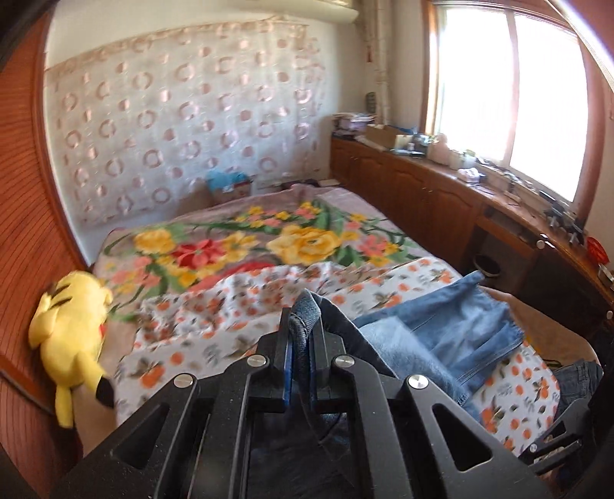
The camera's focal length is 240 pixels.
Q1. From where this photo was taken, how far away is point x=248, y=251?
A1. Approximately 0.91m

Q2. How far from the camera would you say point x=217, y=96 is?
A2. Approximately 1.36m

Q3. Guess how far point x=311, y=81 is from the lens.
A3. Approximately 1.59m

Q4. Guess how far point x=190, y=327 is from the lens.
A4. Approximately 0.54m

Q5. Depth of point x=497, y=213 from the viewer?
A5. Approximately 1.02m

Q6. Give me the depth of point x=350, y=63.
A6. Approximately 1.60m

